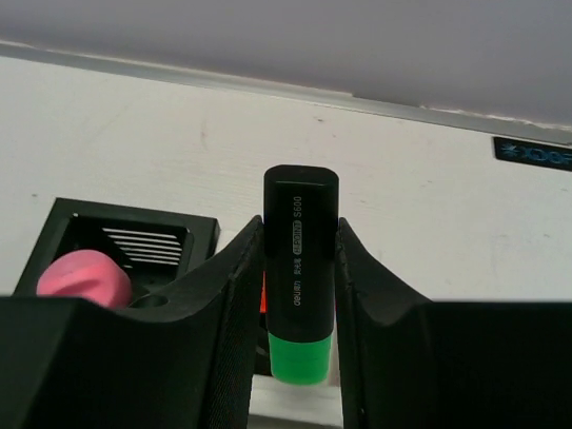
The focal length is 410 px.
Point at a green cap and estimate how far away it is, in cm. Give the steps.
Position in the image: (298, 363)
Edges: (271, 358), (327, 361)
Span in pixels = sqrt((327 - 271)**2 + (361 - 358)**2) = 56 px
Real span ~ 2.3 cm
Depth = focal length * real span / span in pixels = 410 * 2.3 / 56 = 16.8 cm
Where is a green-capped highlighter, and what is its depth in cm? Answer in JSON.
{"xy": [300, 194], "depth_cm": 13.1}
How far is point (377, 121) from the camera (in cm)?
49.0
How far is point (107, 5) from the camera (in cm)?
44.4
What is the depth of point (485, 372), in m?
0.030
